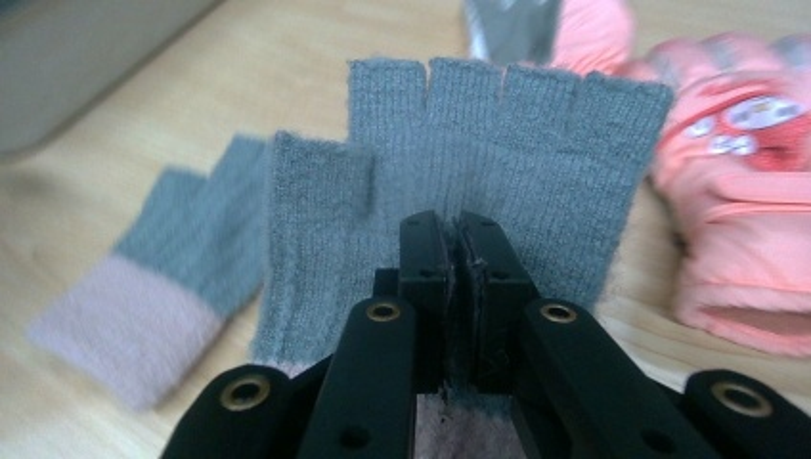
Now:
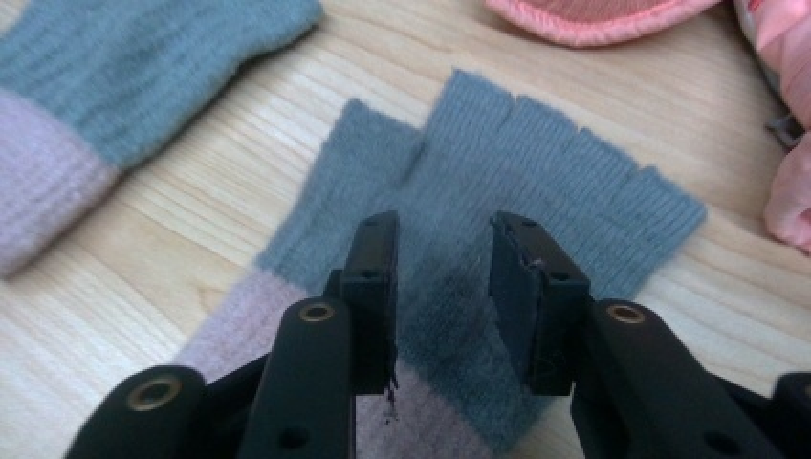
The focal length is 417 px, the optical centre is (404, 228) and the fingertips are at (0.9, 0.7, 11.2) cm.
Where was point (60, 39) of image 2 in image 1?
[174, 225]
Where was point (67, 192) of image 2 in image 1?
[196, 340]
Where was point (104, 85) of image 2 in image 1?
[212, 258]
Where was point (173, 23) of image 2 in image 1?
[250, 205]
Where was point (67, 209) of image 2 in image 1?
[196, 352]
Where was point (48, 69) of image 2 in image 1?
[170, 249]
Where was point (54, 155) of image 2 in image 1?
[186, 315]
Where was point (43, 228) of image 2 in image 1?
[182, 368]
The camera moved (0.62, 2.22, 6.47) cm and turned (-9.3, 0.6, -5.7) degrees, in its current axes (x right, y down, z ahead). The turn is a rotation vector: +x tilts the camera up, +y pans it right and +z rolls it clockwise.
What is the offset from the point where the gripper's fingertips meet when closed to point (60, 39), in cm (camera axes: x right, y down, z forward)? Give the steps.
Same point in image 1: (174, 225)
Lens distortion: small
Without the rotation = (174, 225) rotated by (9.3, -0.6, 5.7) degrees = (169, 133)
Disparity in x = 169 - 60 = 109 px
Pixels from centre = 169 - 404 = -235 px
Depth = (focal length * move right - pixels from centre * move ahead) / disparity = (417 * 0.62 - (-235) * 6.47) / 109 = (258.54 - (-1520.45)) / 109 = 1778.99 / 109 = 16.3 cm
Right of the camera ≈ -13.6 cm
Down from the camera ≈ -7.5 cm
Offset = (right, down, depth) - fingertips = (-13.6, -7.5, 16.3) - (0.9, 0.7, 11.2) = (-14.5, -8.2, 5.1) cm
Is that point where the fingertips would close? no
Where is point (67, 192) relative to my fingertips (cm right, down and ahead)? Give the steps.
Same point in image 1: (196, 340)
Lens distortion: small
Without the rotation = (196, 340) rotated by (9.3, -0.6, 5.7) degrees = (189, 250)
Disparity in x = 189 - 67 = 122 px
Pixels from centre = 189 - 404 = -215 px
Depth = (focal length * move right - pixels from centre * move ahead) / disparity = (417 * 0.62 - (-215) * 6.47) / 122 = (258.54 - (-1391.05)) / 122 = 1649.59 / 122 = 13.5 cm
Right of the camera = (x - centre x) * depth / focal length = (67 - 404) * 13.5 / 417 = -10.9 cm
Down from the camera = (y - centre y) * depth / focal length = (192 - 228) * 13.5 / 417 = -1.2 cm
Offset = (right, down, depth) - fingertips = (-10.9, -1.2, 13.5) - (0.9, 0.7, 11.2) = (-11.8, -1.9, 2.3) cm
Is that point where the fingertips would close? no
